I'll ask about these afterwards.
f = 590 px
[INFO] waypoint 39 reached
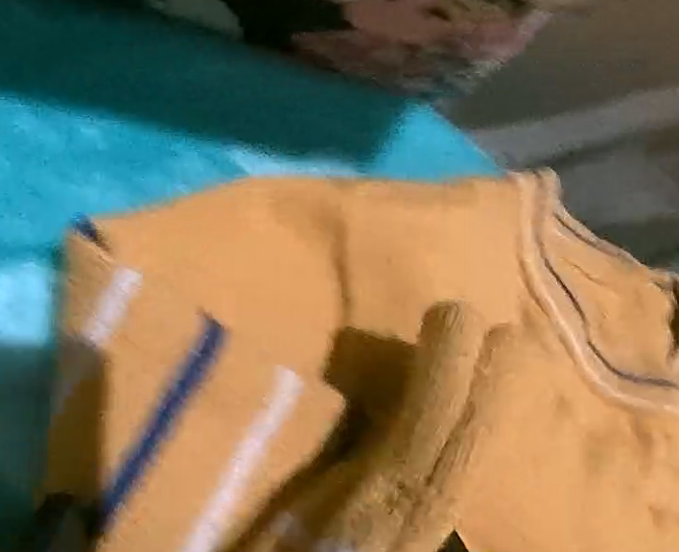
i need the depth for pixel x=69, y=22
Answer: Around 14.6 cm.
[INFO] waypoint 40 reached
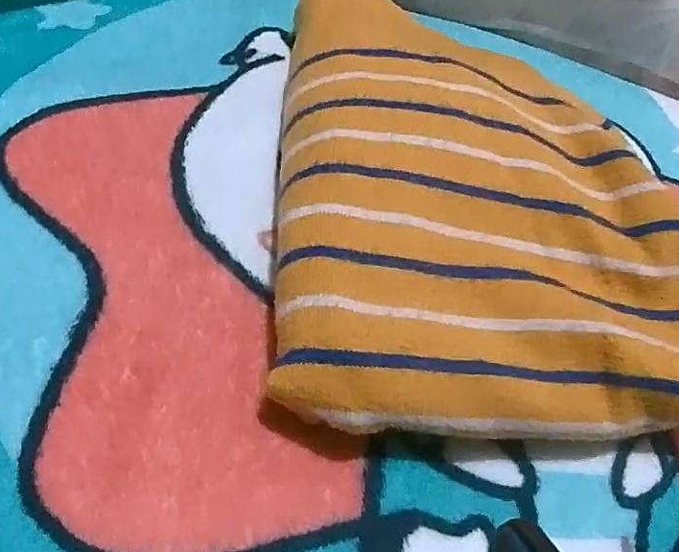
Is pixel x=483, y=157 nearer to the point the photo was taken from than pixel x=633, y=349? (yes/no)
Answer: no
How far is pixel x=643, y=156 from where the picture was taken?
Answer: Looks like 40.0 cm.
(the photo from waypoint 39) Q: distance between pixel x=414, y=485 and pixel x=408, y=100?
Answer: My estimate is 14.8 cm.
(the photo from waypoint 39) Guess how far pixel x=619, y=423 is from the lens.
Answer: Estimated at 20.0 cm.
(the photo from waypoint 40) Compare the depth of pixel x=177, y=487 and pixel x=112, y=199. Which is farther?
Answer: Pixel x=112, y=199 lies farther out.
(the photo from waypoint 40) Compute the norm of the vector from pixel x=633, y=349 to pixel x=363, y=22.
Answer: Around 21.5 cm.
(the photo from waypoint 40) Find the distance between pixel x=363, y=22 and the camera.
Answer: Around 30.7 cm.
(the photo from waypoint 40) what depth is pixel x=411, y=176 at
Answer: Looks like 24.6 cm.
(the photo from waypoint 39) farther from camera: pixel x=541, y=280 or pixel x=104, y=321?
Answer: Pixel x=541, y=280 is further.
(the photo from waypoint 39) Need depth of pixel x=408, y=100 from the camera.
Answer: 20.5 cm.
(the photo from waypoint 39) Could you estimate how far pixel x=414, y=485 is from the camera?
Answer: Somewhere near 9.4 cm.
